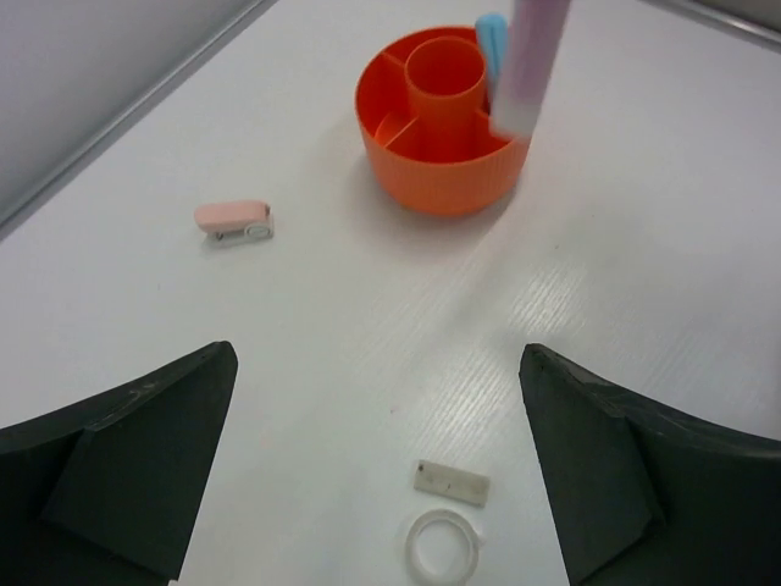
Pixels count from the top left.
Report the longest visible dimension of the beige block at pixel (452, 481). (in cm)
5.5

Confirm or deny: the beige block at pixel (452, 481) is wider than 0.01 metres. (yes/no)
Yes.

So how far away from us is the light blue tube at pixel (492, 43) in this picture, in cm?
35.5

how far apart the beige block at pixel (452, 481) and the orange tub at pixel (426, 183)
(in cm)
22.6

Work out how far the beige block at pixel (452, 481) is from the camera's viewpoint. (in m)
0.350

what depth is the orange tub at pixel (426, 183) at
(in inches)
14.7

